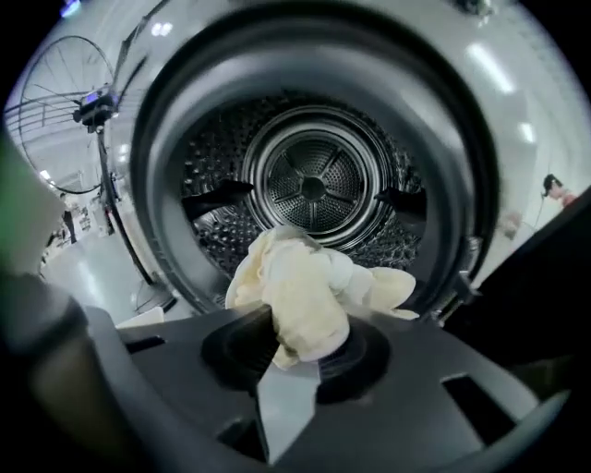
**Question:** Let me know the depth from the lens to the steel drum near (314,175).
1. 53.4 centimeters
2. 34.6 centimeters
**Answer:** 1. 53.4 centimeters

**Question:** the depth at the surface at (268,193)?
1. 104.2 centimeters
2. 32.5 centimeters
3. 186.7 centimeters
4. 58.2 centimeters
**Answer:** 4. 58.2 centimeters

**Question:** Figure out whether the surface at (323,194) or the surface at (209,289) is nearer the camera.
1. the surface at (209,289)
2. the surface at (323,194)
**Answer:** 1. the surface at (209,289)

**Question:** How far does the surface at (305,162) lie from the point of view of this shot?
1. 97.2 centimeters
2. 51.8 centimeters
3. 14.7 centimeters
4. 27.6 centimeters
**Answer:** 2. 51.8 centimeters

